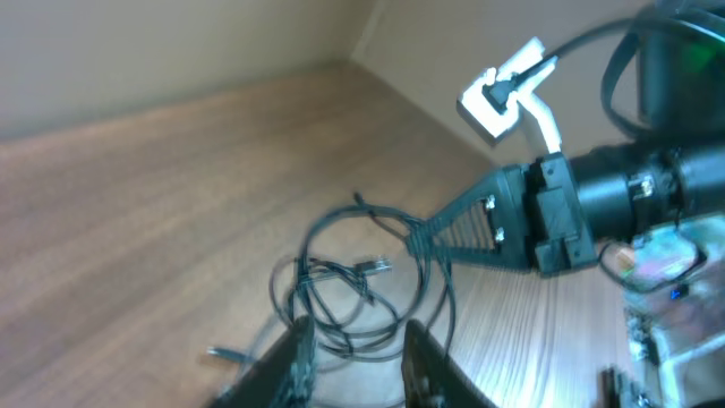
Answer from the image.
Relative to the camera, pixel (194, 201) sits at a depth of 0.429 m.
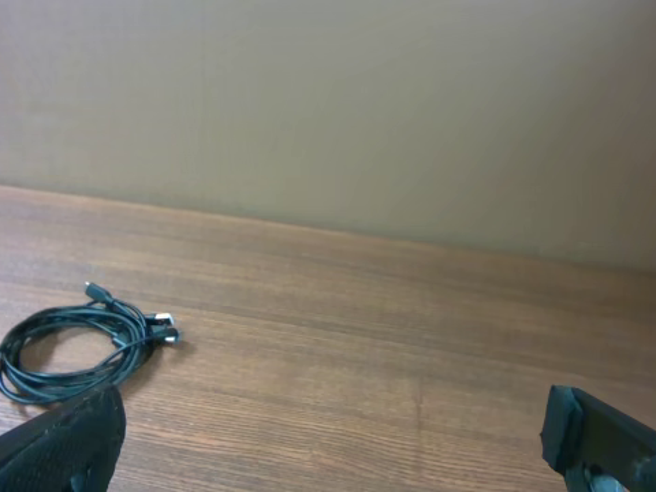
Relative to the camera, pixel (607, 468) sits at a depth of 0.075 m.
